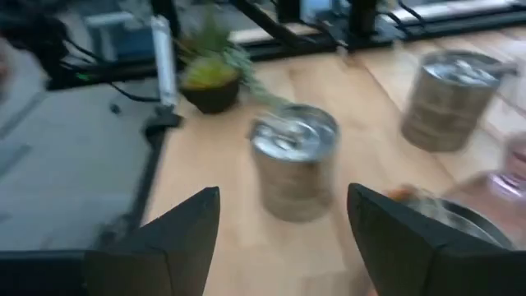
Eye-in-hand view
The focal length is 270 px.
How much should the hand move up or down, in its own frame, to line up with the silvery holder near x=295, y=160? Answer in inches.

The gripper should go 1.0 inches down.

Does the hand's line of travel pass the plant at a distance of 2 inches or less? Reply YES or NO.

NO

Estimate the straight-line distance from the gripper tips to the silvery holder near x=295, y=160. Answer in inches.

4.0 inches from the fingertips.

